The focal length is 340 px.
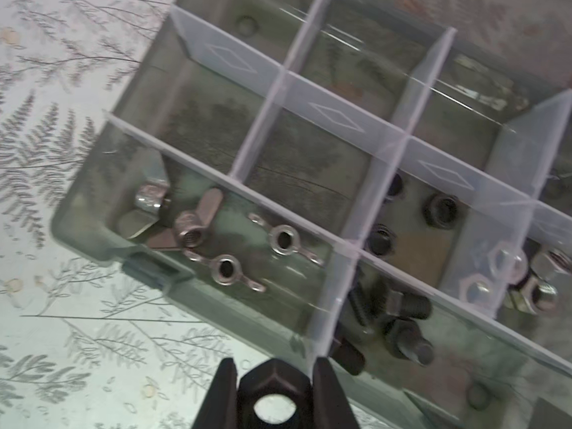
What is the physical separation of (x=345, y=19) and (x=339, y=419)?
8.54 inches

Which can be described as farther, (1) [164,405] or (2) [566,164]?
(2) [566,164]

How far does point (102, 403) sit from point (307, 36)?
247mm

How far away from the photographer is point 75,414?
0.22m

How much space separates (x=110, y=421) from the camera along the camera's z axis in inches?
8.58

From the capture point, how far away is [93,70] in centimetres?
22.9

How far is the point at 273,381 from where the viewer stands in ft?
0.28

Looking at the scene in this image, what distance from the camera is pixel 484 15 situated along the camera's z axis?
0.25 m

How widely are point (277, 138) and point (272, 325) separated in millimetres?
117

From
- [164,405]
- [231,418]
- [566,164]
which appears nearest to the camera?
[231,418]

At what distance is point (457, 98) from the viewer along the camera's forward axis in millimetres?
237

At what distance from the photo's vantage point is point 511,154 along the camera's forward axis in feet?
0.70

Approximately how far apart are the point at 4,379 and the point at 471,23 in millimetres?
394

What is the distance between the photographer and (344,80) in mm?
236

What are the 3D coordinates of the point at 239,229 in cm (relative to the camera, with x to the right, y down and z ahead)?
(-3.1, 0.9, 22.5)

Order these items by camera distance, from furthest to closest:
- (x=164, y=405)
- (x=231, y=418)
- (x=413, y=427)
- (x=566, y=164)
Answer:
(x=566, y=164) > (x=164, y=405) > (x=413, y=427) > (x=231, y=418)

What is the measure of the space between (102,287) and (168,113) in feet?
0.39

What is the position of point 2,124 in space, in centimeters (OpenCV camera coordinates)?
(-19.7, -5.8, 22.3)

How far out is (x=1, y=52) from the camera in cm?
22.6

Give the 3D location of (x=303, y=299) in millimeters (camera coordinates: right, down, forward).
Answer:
(11, 52, 227)

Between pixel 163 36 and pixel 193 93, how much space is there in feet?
0.16

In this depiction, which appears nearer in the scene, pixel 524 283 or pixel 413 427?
pixel 413 427
